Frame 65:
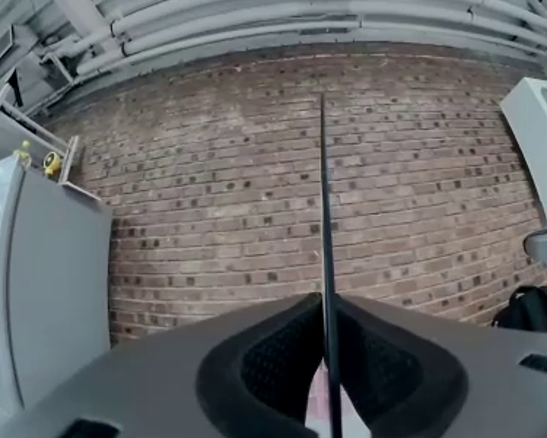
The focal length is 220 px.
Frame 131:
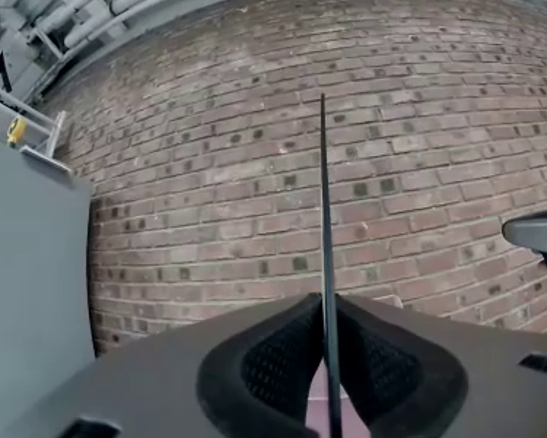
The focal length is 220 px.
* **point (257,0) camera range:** 83.9cm.
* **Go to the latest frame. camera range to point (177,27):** 96.7cm.
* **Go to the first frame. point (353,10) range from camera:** 87.2cm.
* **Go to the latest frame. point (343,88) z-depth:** 62.8cm.
